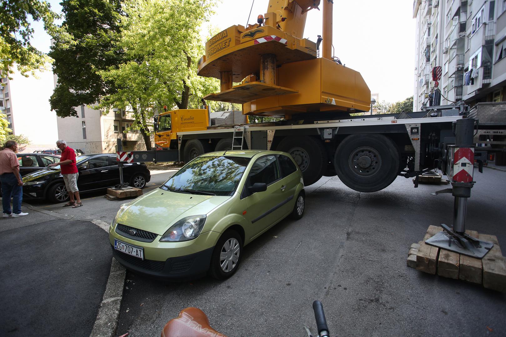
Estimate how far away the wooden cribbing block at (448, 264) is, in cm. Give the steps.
Edges: (448, 250), (448, 277)
Real size: about 30.3 cm
Size in pixels = 277 - 250 = 27 px
Focal length: about 270 px
Distance = focal length * real size / size in pixels = 270 * 30.3 / 27 = 303.0 cm
